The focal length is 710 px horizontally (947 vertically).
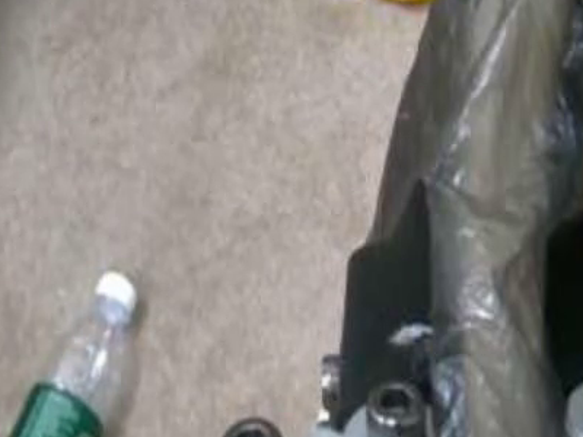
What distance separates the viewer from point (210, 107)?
735 millimetres

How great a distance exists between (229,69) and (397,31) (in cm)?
17.6

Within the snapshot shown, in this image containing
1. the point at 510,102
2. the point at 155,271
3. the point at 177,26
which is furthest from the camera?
the point at 177,26

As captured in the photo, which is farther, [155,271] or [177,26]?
[177,26]

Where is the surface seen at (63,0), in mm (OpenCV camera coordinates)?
(-260, -188, 857)

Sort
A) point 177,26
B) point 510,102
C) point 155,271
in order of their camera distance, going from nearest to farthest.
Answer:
point 510,102 → point 155,271 → point 177,26

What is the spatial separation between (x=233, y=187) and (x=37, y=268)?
18.5 centimetres

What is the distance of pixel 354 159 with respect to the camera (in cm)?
65.6

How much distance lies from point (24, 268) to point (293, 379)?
27.2cm

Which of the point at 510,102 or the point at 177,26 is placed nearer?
the point at 510,102

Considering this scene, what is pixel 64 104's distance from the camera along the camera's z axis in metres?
0.768

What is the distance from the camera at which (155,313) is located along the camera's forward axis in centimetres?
62.5

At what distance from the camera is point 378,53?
28.59 inches

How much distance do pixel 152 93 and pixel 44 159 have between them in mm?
116

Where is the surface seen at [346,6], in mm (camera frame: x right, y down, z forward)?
(61, -170, 770)

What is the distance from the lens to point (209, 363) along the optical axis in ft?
1.941

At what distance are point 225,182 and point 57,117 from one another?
0.200 m

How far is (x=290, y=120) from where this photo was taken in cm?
70.4

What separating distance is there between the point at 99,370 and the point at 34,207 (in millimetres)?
183

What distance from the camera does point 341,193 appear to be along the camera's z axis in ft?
2.099

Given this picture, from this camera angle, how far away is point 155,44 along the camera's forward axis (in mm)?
796

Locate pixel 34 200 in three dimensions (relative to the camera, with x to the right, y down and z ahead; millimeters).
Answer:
(-243, -13, 710)
